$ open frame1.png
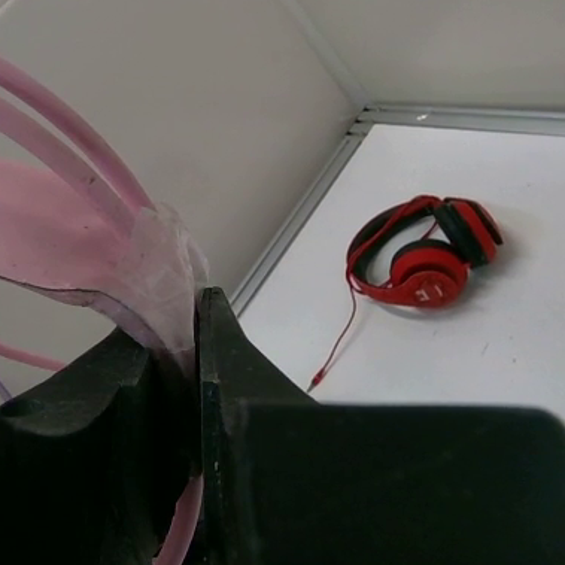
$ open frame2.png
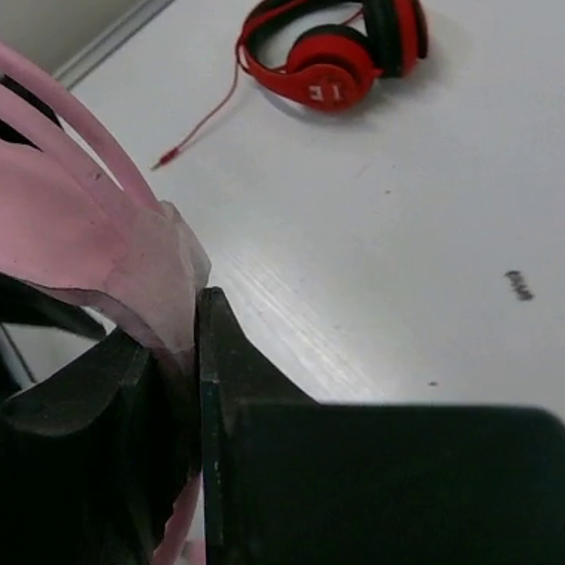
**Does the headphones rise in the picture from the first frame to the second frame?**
yes

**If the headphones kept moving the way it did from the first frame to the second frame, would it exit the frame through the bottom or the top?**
the top

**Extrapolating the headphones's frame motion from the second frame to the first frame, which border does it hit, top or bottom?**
bottom

